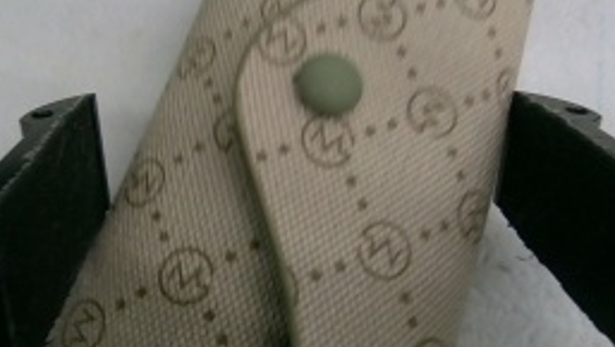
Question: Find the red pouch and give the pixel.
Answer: I don't see any red pouch in this image.

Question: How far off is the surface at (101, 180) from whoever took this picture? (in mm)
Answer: 83 mm.

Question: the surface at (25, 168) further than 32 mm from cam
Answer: Yes.

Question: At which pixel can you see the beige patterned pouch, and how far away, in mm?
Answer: (305, 226), 73 mm

